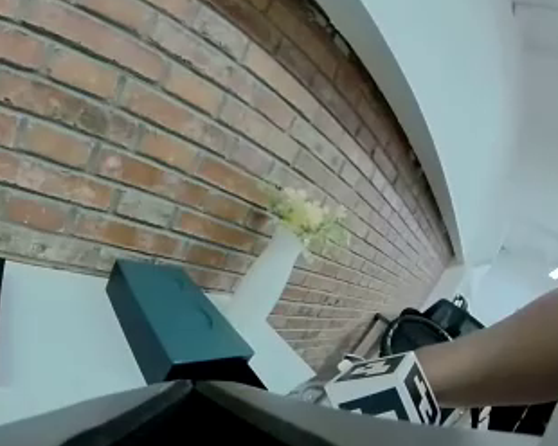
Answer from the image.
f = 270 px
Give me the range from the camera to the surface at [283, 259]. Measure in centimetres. 57.2 centimetres.
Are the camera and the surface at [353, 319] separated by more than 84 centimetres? Yep.
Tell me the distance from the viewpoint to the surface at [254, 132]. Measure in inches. 22.2 inches.
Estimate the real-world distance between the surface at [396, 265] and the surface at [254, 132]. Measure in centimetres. 126.1 centimetres.
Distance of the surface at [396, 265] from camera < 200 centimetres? Yep.
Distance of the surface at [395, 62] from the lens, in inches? 23.0 inches.
